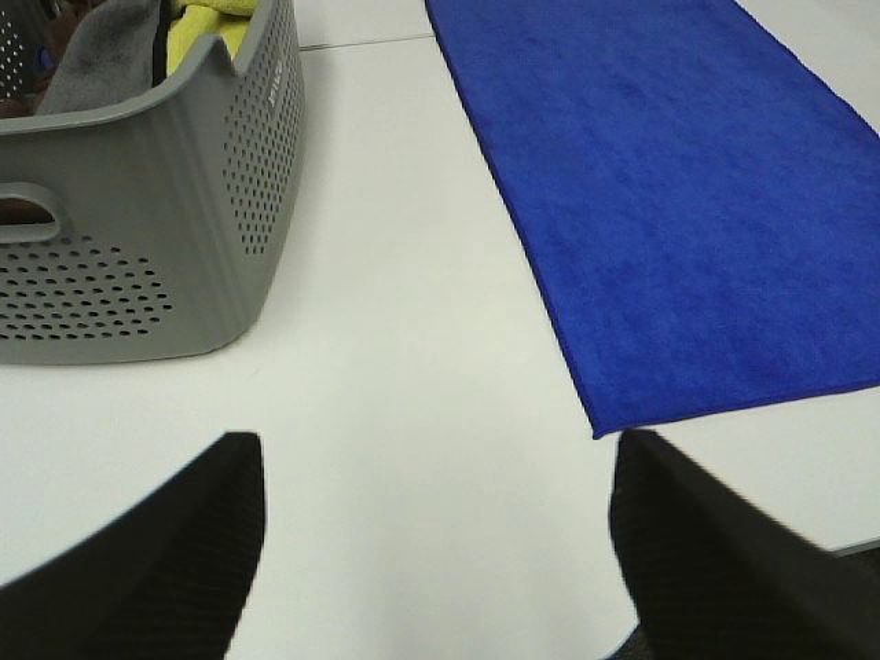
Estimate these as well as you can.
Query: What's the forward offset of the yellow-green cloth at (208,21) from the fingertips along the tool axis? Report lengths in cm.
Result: Approx. 40.1 cm.
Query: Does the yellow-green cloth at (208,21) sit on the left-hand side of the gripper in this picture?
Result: Yes
